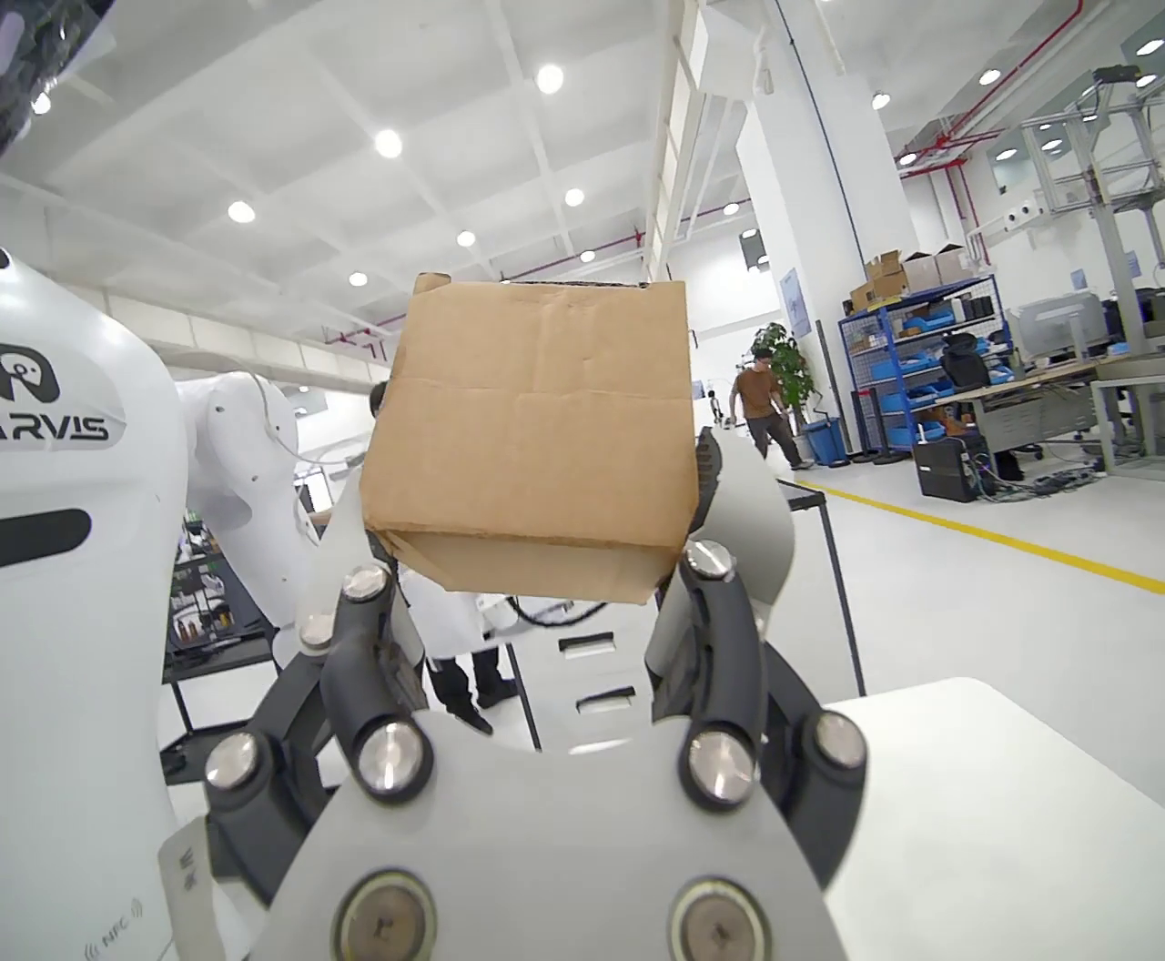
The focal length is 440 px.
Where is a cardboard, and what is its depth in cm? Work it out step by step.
Position in the image: (531, 459)
Opposite edges: (373, 433), (693, 443)
Span in pixels = √((693 − 373)² + (443 − 433)²) = 320 px
Real span ≈ 7.8 cm
Distance from the camera = focal length × real span ÷ span in pixels = 440 × 7.8 ÷ 320 = 10.7 cm
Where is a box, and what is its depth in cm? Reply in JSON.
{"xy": [920, 268], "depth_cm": 402.4}
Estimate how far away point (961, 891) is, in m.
0.32
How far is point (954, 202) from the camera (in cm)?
559.9
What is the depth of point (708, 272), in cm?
687.7
